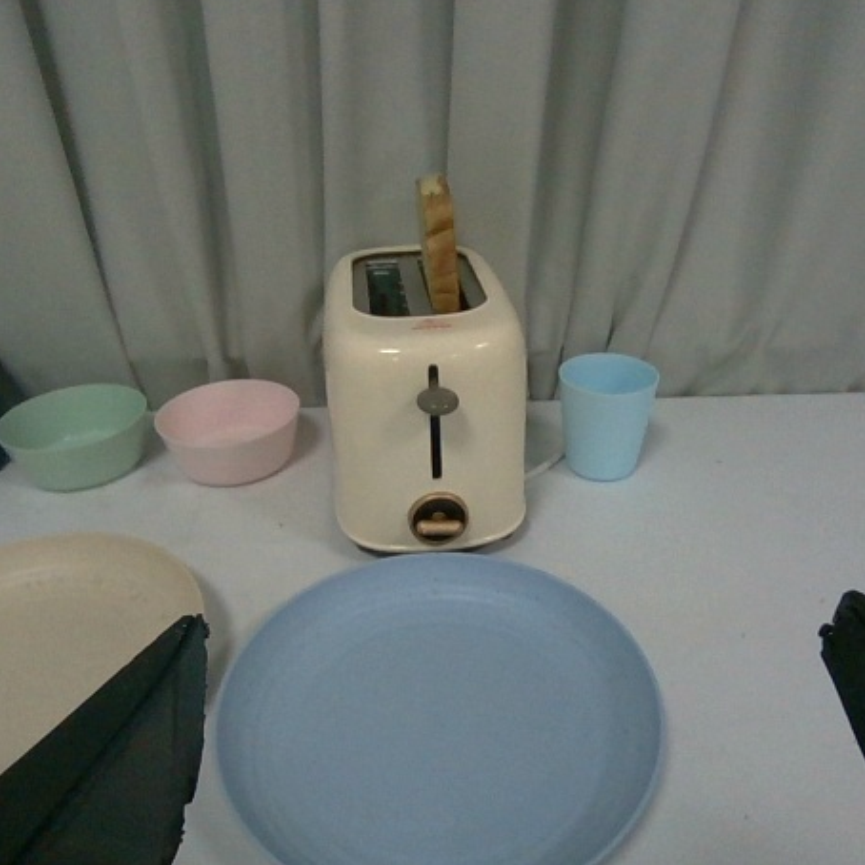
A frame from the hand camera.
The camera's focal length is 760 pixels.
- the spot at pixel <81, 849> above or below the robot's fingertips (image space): Below.
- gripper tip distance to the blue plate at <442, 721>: 32 cm.
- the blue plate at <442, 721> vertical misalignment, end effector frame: Down by 25 cm.
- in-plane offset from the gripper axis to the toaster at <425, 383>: Left by 1 cm / down by 12 cm.
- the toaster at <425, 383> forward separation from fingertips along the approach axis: 34 cm.
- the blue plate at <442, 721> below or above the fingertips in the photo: Below.
